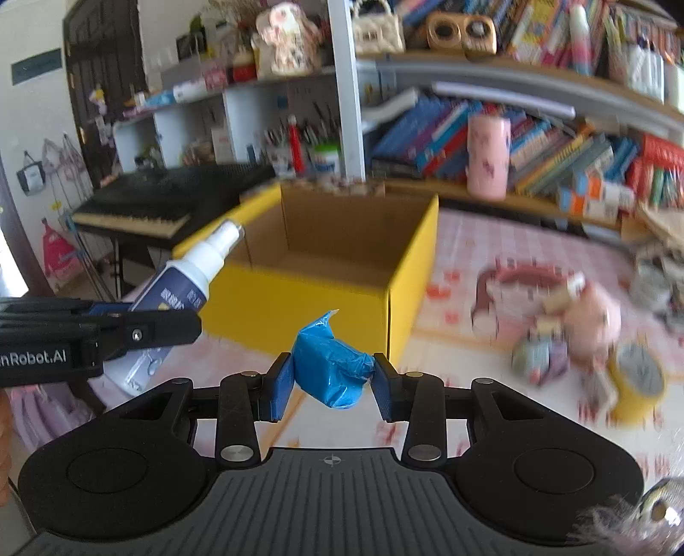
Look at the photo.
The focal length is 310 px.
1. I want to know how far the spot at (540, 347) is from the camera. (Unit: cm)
25.5 cm
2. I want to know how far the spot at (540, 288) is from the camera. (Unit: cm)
38.5 cm
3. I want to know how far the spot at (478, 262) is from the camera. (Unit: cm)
45.5 cm
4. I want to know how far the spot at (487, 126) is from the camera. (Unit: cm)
49.4 cm
